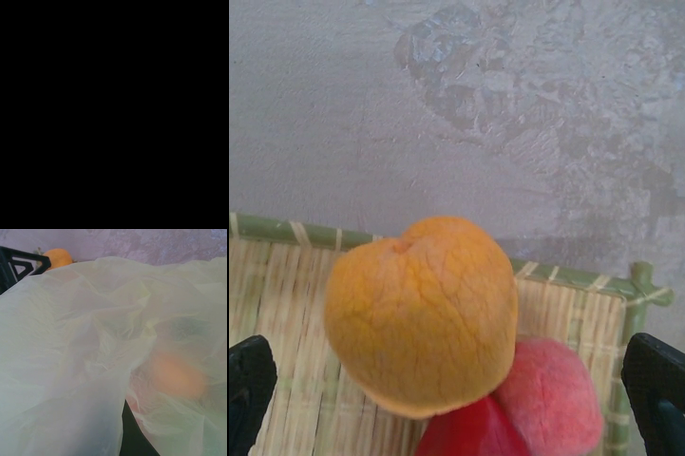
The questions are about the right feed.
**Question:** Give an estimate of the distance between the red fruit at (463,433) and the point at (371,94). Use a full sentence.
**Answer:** The real-world distance between the red fruit at (463,433) and the point at (371,94) is approximately 15.2 cm.

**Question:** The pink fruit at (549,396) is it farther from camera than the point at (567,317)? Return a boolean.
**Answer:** False

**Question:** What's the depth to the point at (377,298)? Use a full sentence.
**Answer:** The z-distance from the camera to the point at (377,298) is 10.0 cm.

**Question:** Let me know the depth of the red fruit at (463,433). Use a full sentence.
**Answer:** The red fruit at (463,433) lies at roughly 11.9 cm from the camera.

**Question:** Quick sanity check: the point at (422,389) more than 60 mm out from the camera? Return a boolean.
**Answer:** True

